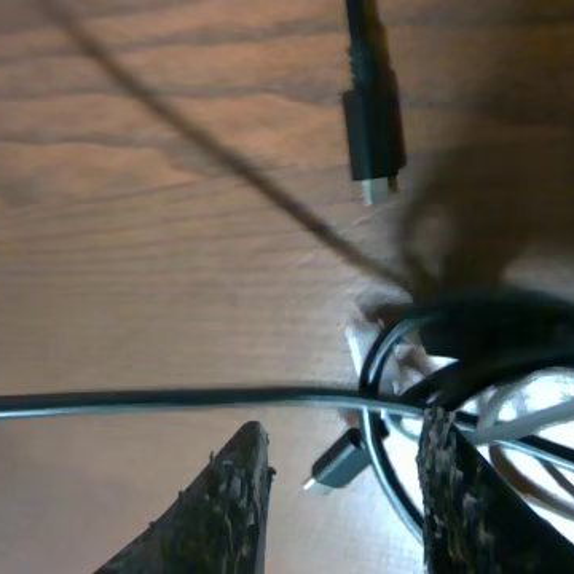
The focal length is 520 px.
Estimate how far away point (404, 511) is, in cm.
14.9
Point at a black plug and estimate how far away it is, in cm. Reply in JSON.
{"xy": [370, 101], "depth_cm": 12.3}
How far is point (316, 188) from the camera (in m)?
0.137
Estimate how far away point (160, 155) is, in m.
0.155
